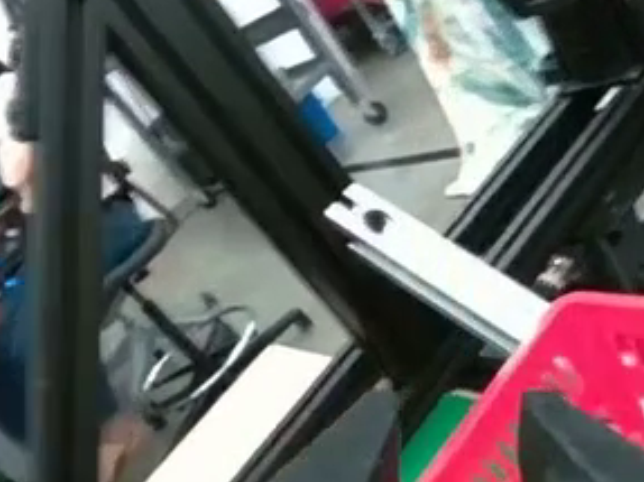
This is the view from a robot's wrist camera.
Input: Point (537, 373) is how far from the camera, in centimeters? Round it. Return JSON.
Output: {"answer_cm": 23}
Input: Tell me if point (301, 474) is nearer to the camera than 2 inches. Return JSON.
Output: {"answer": false}
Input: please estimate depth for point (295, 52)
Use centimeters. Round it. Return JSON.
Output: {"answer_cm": 299}
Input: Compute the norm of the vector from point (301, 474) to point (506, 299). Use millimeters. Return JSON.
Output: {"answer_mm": 209}
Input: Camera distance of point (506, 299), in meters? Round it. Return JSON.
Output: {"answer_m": 0.27}
